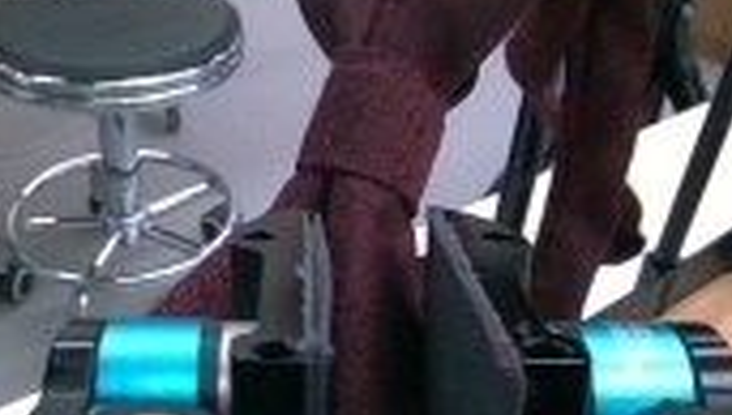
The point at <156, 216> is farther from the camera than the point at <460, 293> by 1.32 m.
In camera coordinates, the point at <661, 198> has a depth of 0.43 m.
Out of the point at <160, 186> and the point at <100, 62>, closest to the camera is the point at <100, 62>.
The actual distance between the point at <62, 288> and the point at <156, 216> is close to 0.18 m.
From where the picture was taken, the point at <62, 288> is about 1.32 m away.
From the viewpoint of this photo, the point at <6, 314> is 1.27 m away.
